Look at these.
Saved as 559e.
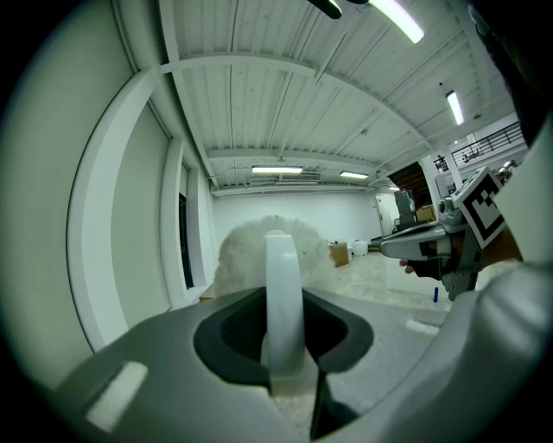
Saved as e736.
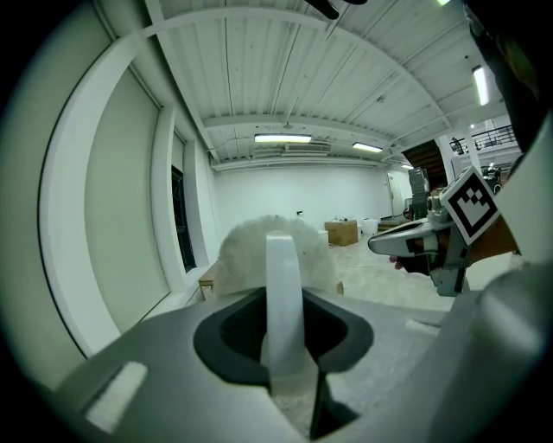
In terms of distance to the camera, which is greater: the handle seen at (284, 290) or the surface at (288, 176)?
The surface at (288, 176)
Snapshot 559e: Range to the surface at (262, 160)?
About 2.68 m
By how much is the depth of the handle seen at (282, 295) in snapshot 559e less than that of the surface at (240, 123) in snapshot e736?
1.67 m
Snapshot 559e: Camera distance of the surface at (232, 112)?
About 1.44 m
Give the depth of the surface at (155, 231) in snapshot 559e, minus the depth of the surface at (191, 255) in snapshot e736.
-0.70 m
